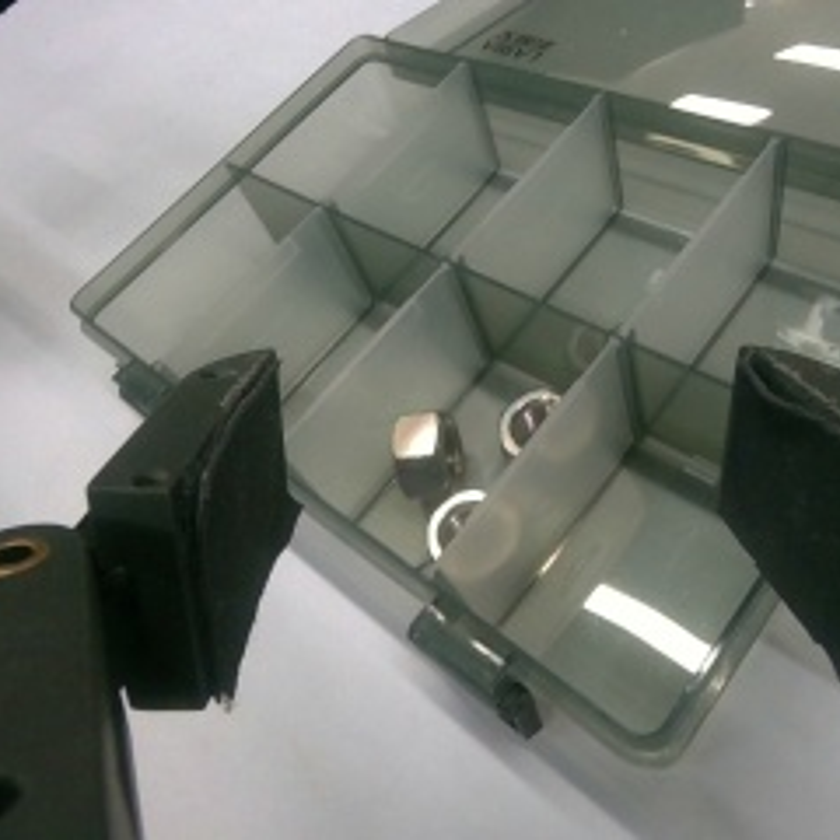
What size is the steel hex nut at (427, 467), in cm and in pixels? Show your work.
Real size ~ 2.3 cm
Endpoints: (427, 414), (427, 502)
Size in pixels = 502 - 414 = 88 px
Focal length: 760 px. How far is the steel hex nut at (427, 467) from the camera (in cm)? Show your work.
Distance = focal length * real size / size in pixels = 760 * 2.3 / 88 = 19.9 cm
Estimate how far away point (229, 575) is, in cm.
7.9
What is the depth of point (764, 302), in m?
0.200
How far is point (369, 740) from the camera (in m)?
0.171
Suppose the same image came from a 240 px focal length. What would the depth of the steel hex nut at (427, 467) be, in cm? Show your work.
Distance = focal length * real size / size in pixels = 240 * 2.3 / 88 = 6.3 cm
